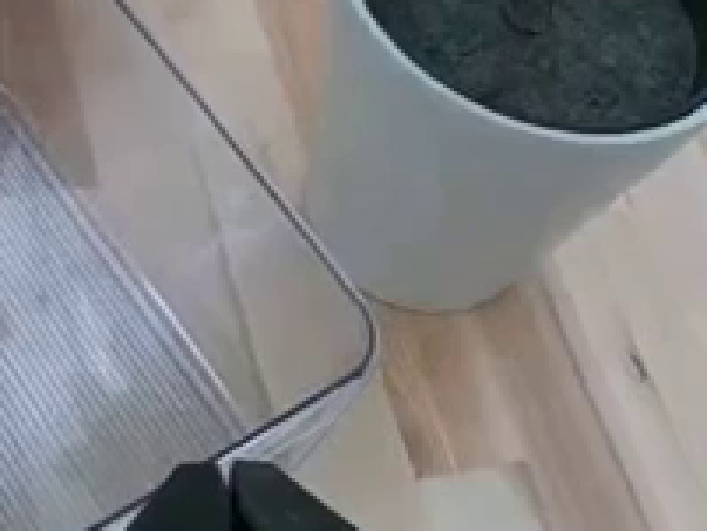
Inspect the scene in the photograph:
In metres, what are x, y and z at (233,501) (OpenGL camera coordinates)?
(-0.010, -0.020, -0.095)

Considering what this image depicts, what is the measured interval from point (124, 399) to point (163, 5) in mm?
196

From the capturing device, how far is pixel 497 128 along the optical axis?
34.0 centimetres

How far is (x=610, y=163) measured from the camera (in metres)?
0.355

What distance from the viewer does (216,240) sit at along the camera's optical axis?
45.8 cm

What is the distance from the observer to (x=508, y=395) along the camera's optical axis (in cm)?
45.2

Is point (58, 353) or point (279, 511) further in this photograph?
point (58, 353)

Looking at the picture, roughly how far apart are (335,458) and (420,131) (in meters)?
0.130

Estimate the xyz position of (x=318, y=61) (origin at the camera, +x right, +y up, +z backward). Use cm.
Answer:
(-1.8, 9.0, -51.9)

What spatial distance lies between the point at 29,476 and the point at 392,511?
0.129 m

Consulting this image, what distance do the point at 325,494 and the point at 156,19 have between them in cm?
22.9

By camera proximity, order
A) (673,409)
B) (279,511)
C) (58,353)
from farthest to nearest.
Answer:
(673,409)
(58,353)
(279,511)

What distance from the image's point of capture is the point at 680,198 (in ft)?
1.720

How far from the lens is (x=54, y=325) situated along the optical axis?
42.1cm

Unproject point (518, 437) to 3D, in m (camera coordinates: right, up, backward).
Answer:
(0.059, -0.065, -0.444)

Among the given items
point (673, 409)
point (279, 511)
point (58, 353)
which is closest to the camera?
point (279, 511)

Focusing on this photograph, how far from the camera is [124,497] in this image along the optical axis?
39.3 centimetres

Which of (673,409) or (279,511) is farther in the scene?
(673,409)

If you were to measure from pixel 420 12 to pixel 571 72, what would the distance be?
0.050 metres

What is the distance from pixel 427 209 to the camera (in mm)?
391

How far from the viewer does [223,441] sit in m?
0.414

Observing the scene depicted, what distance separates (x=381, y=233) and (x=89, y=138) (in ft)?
0.440
